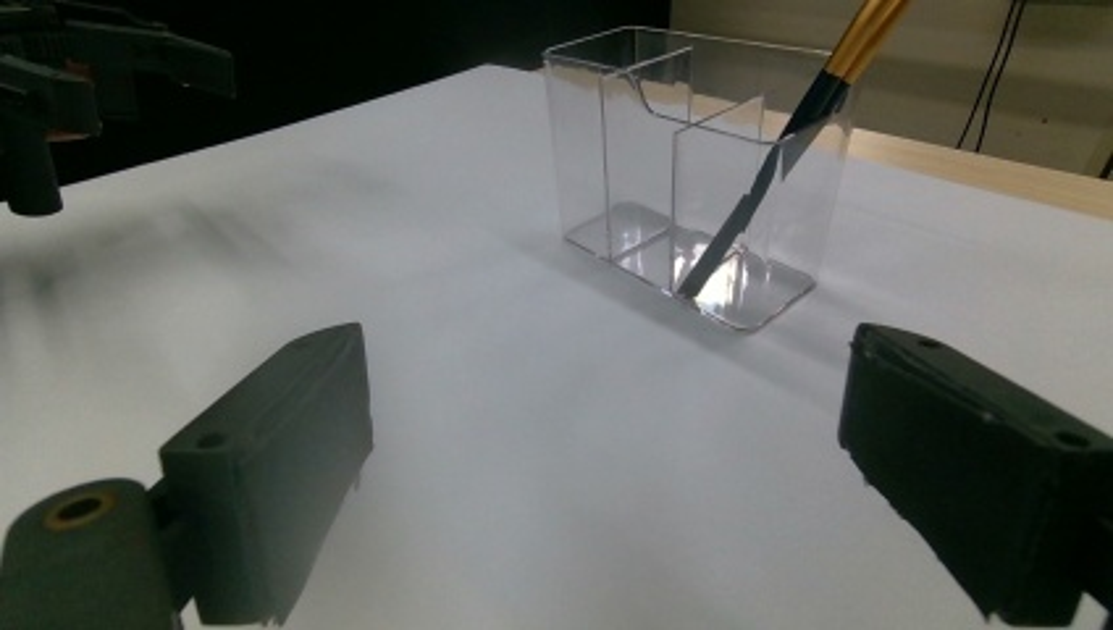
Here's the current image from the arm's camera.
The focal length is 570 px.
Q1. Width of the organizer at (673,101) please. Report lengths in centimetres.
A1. 13.1 centimetres

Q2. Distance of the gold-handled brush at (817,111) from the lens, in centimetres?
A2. 20.2 centimetres

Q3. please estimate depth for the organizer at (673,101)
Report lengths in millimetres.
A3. 273 millimetres

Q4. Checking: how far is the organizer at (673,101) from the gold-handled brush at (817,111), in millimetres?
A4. 86 millimetres

